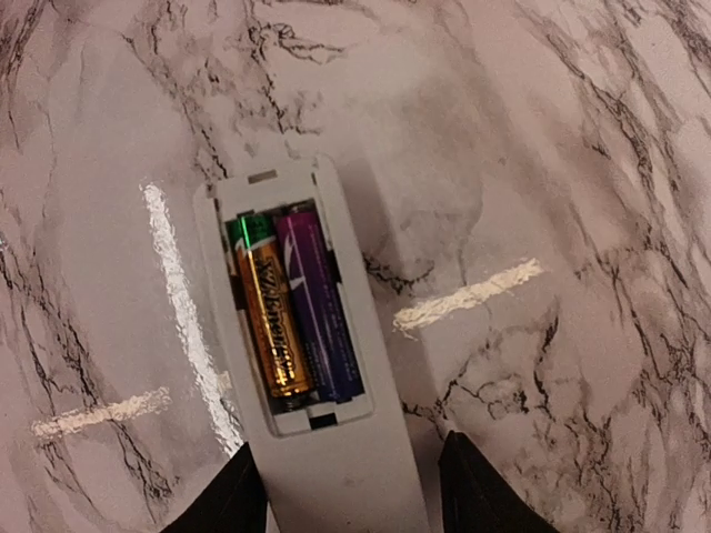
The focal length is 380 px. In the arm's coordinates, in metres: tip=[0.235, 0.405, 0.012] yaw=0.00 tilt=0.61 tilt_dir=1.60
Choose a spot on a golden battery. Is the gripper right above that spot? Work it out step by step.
Golden battery: pixel (252, 235)
Where the gripper would land: (355, 455)
Gap right in the picture ≈ -0.023 m
Gap up in the picture ≈ 0.056 m
Picture right, in the arm's axes = (cos(yaw), sin(yaw)) = (cos(0.00), sin(0.00)) = (1.000, 0.000)
Picture up, in the arm's axes = (-sin(yaw), cos(yaw)) = (0.000, 1.000)
Move = gap right × picture right + gap up × picture up = -0.023 × (1.000, 0.000) + 0.056 × (0.000, 1.000) = (-0.023, 0.056) m
Goal = tip + move = (0.235, 0.405) + (-0.023, 0.056) = (0.212, 0.461) m
Length of the move = √((-0.023)² + 0.056²) = 0.061 m
Lined up (within 0.02 m)? 0.061 ≥ 0.02, so no
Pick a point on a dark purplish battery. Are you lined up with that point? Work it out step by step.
Dark purplish battery: pixel (312, 280)
Where the gripper would land: (355, 455)
Gap right in the picture ≈ -0.009 m
Gap up in the picture ≈ 0.046 m
Picture right, in the arm's axes = (cos(yaw), sin(yaw)) = (cos(0.00), sin(0.00)) = (1.000, 0.000)
Picture up, in the arm's axes = (-sin(yaw), cos(yaw)) = (0.000, 1.000)
Move = gap right × picture right + gap up × picture up = -0.009 × (1.000, 0.000) + 0.046 × (0.000, 1.000) = (-0.009, 0.046) m
Goal = tip + move = (0.235, 0.405) + (-0.009, 0.046) = (0.226, 0.451) m
Length of the move = √((-0.009)² + 0.046²) = 0.047 m
Lined up (within 0.02 m)? 0.047 ≥ 0.02, so no
